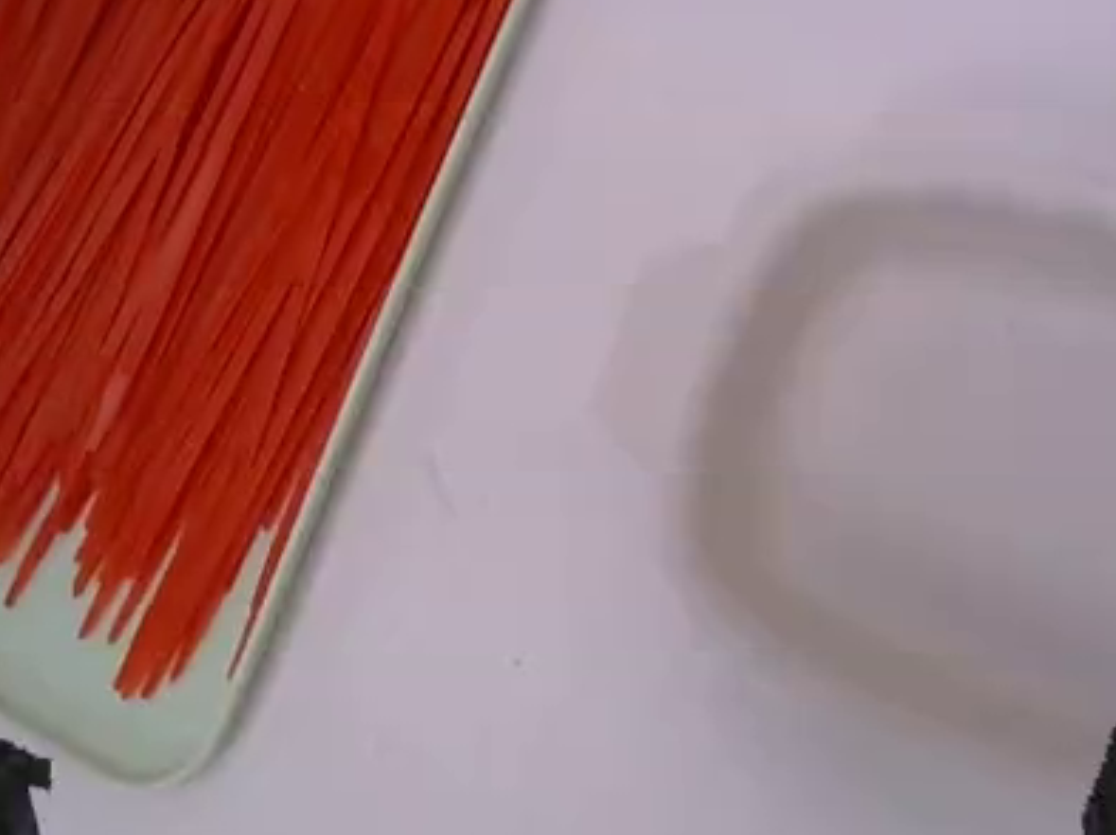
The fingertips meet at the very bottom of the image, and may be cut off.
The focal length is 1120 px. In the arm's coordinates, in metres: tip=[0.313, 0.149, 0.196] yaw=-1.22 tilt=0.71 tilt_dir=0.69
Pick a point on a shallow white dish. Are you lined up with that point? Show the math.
Shallow white dish: pixel (1071, 464)
Where the gripper would land, going straight down: (803, 679)
Offset right in the image: about 0.074 m
Offset up in the image: about 0.056 m
Image right, in the arm's axes = (cos(yaw), sin(yaw)) = (cos(-1.22), sin(-1.22)) = (0.344, -0.939)
Image up, in the arm's axes = (-sin(yaw), cos(yaw)) = (0.939, 0.344)
Move = offset right * image right + offset up * image up = 0.074 * (0.344, -0.939) + 0.056 * (0.939, 0.344) = (0.078, -0.050) m
Target = tip + move = (0.313, 0.149) + (0.078, -0.050) = (0.391, 0.099) m
Length of the move = sqrt(0.078^2 + (-0.050)^2) = 0.093 m
Lined up (within 0.02 m)? 0.093 >= 0.02, so no
